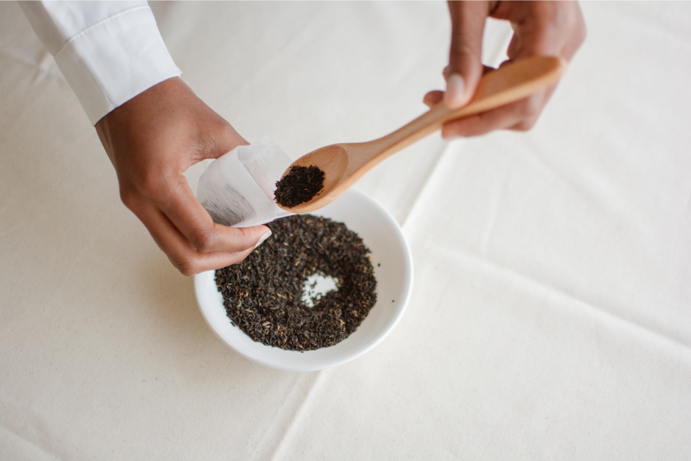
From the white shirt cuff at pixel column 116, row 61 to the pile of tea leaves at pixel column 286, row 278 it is 17.8 cm.
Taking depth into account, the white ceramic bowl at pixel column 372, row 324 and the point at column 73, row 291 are 20.7 cm apart.
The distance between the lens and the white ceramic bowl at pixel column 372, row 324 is 32.4 cm.
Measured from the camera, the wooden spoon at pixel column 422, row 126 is 24.8 cm away.
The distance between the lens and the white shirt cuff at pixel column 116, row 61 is 30.6 cm.
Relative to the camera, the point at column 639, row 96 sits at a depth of 49.4 cm.
